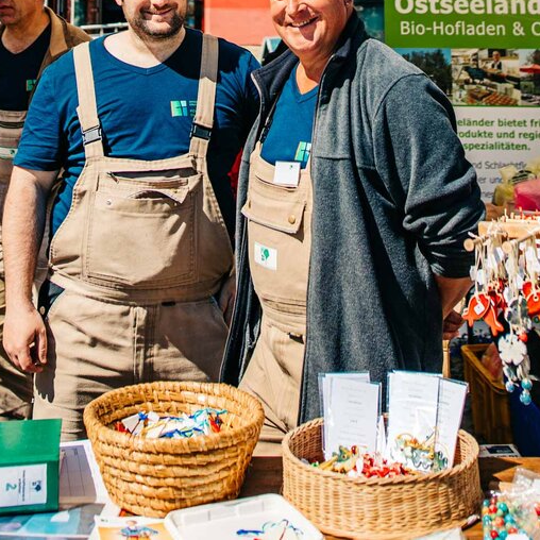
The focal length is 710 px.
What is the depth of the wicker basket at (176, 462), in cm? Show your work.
Edges: (82, 420), (264, 420)
Actual size: about 31.4 cm
Size in pixels = 264 - 82 = 182 px
Distance = focal length * actual size / size in pixels = 710 * 31.4 / 182 = 122.5 cm
